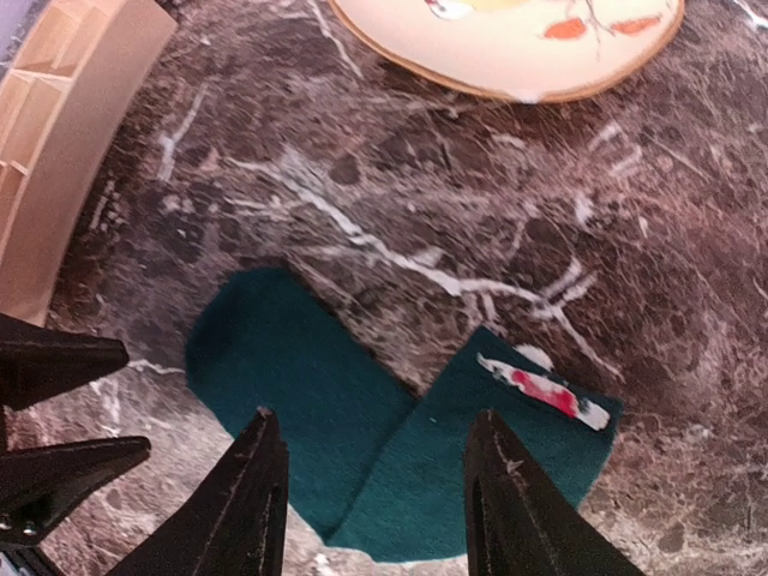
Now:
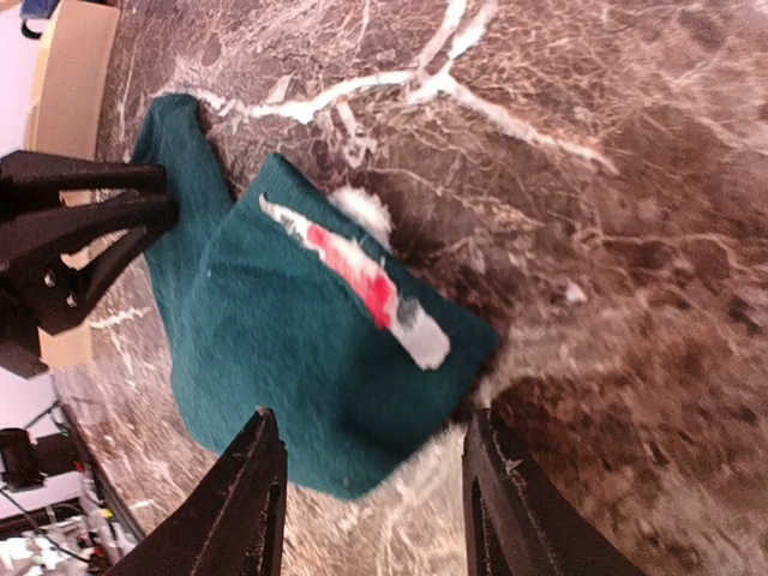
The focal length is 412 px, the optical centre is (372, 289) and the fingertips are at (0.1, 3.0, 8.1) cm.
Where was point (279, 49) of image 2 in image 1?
[434, 221]
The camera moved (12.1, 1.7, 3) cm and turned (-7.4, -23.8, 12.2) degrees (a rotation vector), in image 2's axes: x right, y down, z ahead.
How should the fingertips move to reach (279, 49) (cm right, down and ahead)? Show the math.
In image 1: (434, 221)
Lens distortion: large, but it has little effect on this depth
Without the rotation = (434, 221) rotated by (7.4, 23.8, -12.2) degrees = (611, 113)
Parallax in x = 611 - 279 = 332 px
Pixels from centre = 611 - 372 = 239 px
Depth = (focal length * move right - pixels from centre * move ahead) / parallax = (412 * 12.1 - 239 * 3) / 332 = (4985.2 - 717) / 332 = 4268.2 / 332 = 12.9 cm
Right of the camera: about -3.4 cm
Down from the camera: about -8.6 cm
From the fingertips = (right, down, depth) - fingertips = (-3.4, -8.6, 12.9) - (0.1, 3.0, 8.1) = (-3.5, -11.6, 4.8) cm
Between the fingers? no
